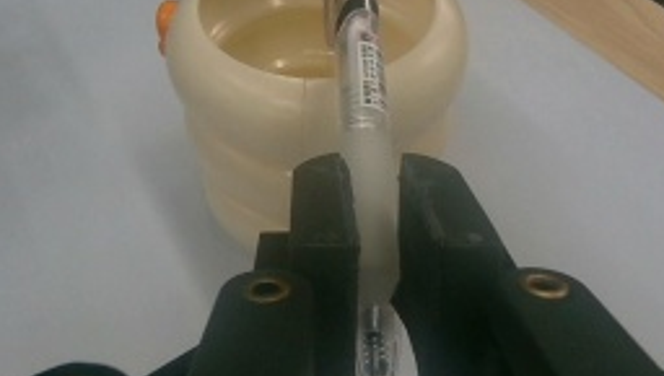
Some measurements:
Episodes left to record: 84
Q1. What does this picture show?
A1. A dark two-fingered gripper is around a clear pen in front of a cream, rounded container on a pale surface.

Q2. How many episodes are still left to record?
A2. 84 episodes

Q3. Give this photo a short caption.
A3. Gripper with a pen at a cream pot

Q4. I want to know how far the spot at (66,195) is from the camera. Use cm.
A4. roughly 26.1 cm

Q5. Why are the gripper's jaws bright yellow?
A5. The gripper's jaws aren't yellow; they are black.

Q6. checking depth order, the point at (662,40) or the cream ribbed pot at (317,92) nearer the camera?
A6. the cream ribbed pot

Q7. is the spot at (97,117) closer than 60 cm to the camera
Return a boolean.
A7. true

